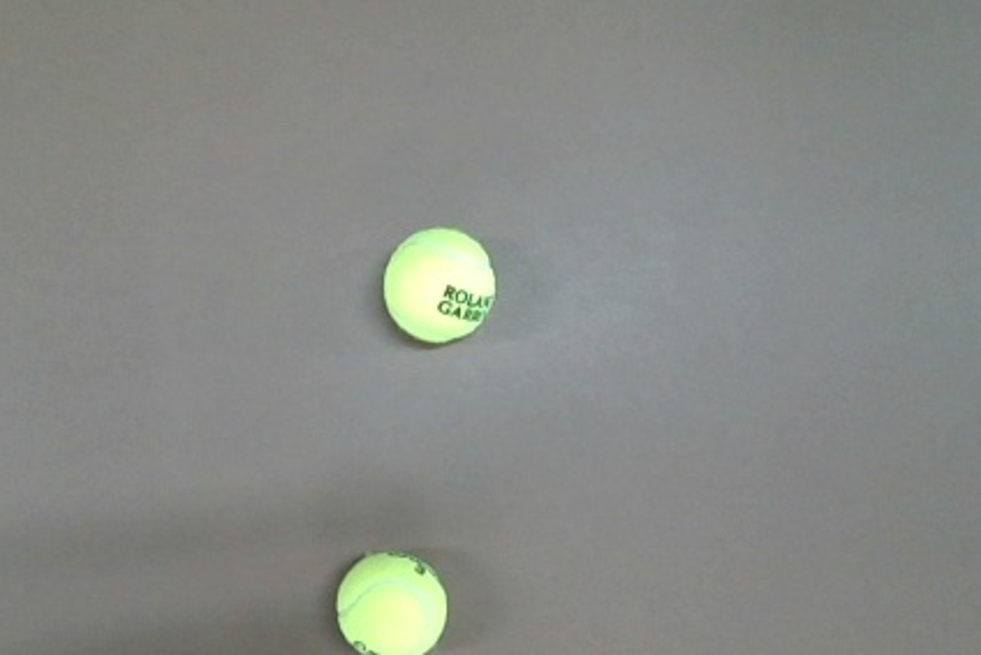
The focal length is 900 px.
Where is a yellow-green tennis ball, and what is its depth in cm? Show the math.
Location: (389, 598)
Edges: (338, 608), (445, 608)
Apparent span = 445 - 338 = 107 px
Actual span ≈ 6.4 cm
Distance from the camera = focal length × actual span / apparent span = 900 × 6.4 / 107 = 53.8 cm
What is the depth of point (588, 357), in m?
0.582
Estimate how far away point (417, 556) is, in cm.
58.6
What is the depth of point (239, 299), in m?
0.574
